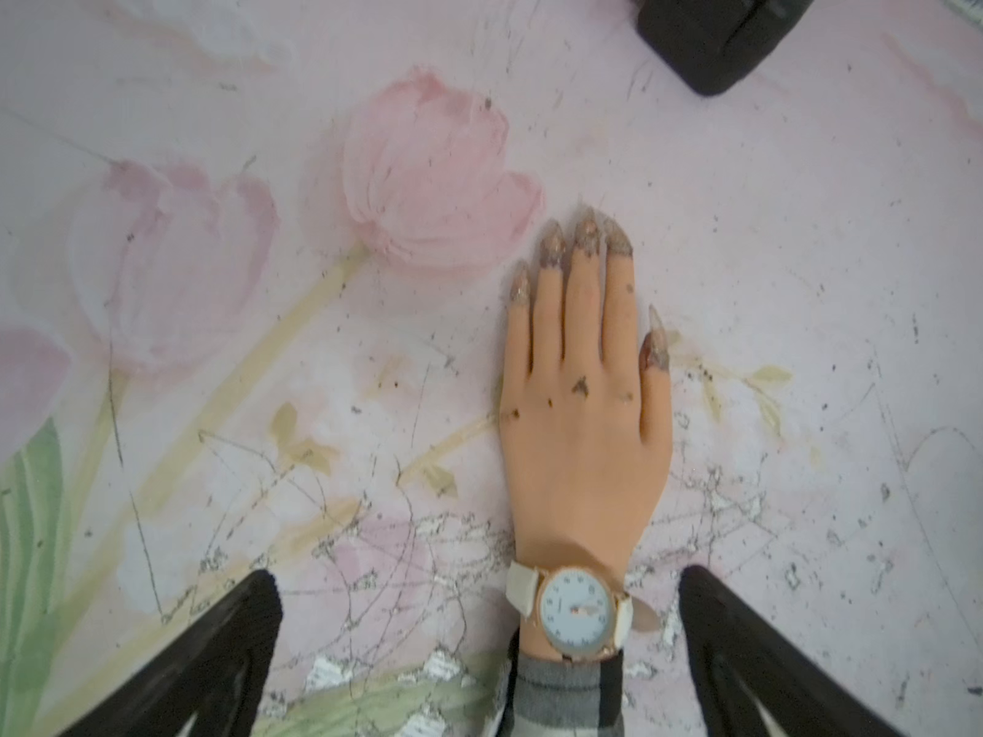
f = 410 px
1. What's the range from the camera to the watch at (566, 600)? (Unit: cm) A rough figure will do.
I'd estimate 17 centimeters.
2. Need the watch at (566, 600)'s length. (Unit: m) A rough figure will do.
It measures roughly 0.05 meters.
